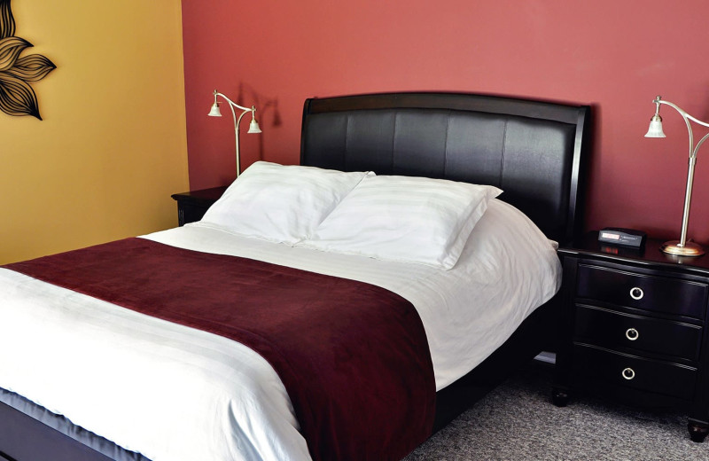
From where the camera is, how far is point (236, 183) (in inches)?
122

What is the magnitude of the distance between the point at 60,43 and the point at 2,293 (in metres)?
1.95

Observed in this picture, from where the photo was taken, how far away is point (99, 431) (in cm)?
156

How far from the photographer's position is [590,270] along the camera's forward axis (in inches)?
97.3

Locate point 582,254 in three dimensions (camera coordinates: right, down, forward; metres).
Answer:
(0.85, 0.09, 2.47)

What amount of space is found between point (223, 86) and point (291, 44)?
0.57 metres

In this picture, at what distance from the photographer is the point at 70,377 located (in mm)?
1620

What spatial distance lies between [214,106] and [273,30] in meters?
0.53

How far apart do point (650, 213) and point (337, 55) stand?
1712 millimetres

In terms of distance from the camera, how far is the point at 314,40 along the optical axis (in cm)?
350

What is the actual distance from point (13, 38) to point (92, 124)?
59 centimetres

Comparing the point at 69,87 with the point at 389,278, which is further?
the point at 69,87

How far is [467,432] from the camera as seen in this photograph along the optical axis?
237 cm

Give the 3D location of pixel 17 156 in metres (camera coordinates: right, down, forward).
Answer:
(-1.71, -0.38, 3.36)

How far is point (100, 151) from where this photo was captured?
3732 millimetres

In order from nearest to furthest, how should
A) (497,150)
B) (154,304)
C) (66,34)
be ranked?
(154,304)
(497,150)
(66,34)

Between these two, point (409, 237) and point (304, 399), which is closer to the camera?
point (304, 399)

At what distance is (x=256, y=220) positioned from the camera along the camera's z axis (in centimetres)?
281

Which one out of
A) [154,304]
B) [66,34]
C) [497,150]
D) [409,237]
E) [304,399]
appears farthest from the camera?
[66,34]

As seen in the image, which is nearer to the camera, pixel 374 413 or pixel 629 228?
pixel 374 413

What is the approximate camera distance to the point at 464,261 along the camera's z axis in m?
2.35

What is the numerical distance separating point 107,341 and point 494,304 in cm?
128

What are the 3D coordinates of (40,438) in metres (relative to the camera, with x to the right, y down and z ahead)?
(-0.82, 0.54, 1.73)
